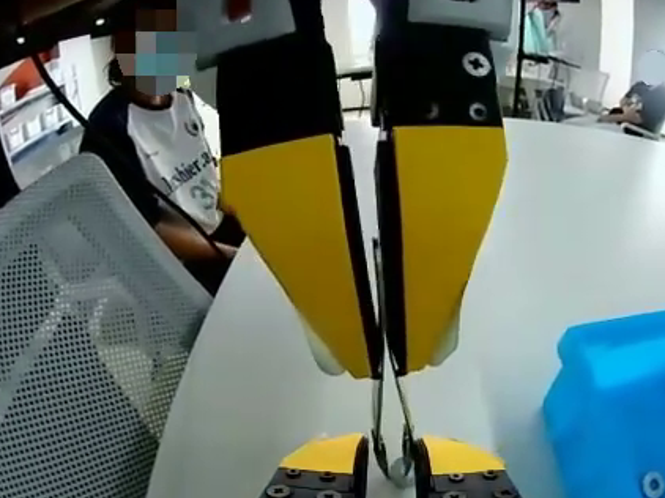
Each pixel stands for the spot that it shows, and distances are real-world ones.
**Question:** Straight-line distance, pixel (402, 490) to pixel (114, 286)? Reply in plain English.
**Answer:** Somewhere around 0.22 m.

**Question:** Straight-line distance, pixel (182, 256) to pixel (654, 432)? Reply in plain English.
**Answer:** Somewhere around 0.78 m.

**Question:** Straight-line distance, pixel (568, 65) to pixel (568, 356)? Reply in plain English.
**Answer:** Somewhere around 1.94 m.

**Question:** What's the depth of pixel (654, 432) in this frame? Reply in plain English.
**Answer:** Looks like 0.09 m.

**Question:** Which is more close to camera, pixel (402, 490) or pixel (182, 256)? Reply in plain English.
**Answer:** The closer one is pixel (402, 490).

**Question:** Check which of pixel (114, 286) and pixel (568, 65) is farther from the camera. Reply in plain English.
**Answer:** It's pixel (568, 65).

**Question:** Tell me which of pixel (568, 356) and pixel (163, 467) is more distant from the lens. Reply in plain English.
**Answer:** pixel (163, 467)

